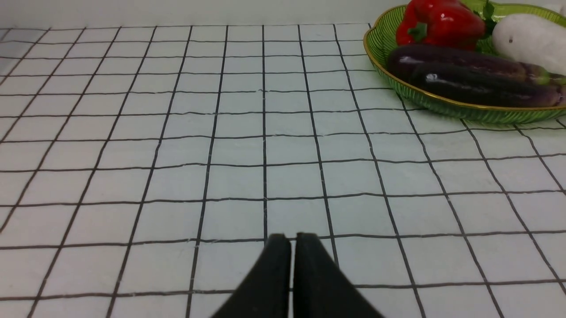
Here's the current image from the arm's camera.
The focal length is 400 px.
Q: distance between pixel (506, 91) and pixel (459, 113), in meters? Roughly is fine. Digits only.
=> 0.05
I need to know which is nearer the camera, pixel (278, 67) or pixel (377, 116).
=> pixel (377, 116)
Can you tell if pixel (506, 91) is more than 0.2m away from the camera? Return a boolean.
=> true
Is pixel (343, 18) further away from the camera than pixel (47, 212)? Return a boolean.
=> true
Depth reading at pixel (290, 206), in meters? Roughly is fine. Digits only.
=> 0.31
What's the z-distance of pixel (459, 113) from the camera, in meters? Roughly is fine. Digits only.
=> 0.39
